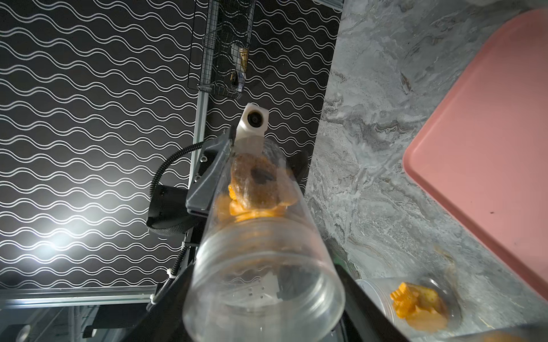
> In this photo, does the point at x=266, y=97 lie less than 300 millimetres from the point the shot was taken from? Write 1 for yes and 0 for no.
0
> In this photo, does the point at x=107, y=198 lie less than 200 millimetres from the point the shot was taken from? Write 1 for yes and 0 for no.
0
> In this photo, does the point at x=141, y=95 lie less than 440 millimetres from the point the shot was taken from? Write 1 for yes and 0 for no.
0
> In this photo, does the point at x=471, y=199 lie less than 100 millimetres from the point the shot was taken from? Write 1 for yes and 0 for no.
0
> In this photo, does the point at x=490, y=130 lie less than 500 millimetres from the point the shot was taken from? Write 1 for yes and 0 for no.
1
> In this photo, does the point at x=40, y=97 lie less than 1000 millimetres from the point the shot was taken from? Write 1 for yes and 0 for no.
1
